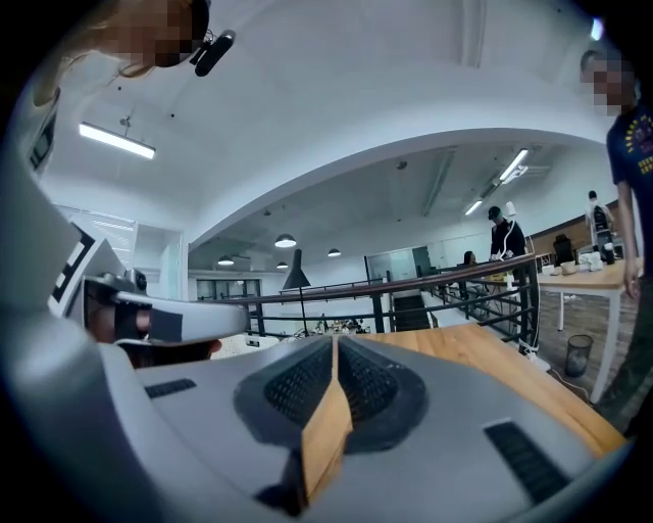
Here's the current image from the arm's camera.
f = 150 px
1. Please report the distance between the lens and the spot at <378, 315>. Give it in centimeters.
Approximately 107.3 centimeters
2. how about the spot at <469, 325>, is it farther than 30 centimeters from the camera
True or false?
True
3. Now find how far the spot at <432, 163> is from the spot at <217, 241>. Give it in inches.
Approximately 280.5 inches
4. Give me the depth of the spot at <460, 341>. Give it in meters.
Approximately 0.431 meters
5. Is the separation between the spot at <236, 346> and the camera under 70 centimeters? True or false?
True
